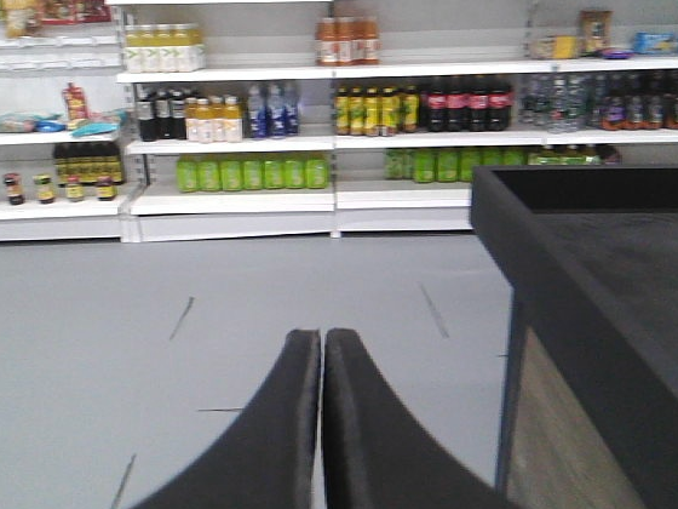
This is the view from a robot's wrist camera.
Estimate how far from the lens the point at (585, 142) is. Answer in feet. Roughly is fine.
approximately 8ft
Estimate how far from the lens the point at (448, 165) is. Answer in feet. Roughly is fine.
approximately 9ft
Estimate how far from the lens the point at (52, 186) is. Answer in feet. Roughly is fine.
approximately 9ft
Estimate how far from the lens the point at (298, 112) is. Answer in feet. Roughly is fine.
approximately 9ft
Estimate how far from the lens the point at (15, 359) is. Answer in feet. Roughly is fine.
approximately 6ft
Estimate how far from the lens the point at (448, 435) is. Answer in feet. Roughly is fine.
approximately 5ft
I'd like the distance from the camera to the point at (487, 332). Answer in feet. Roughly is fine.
approximately 6ft
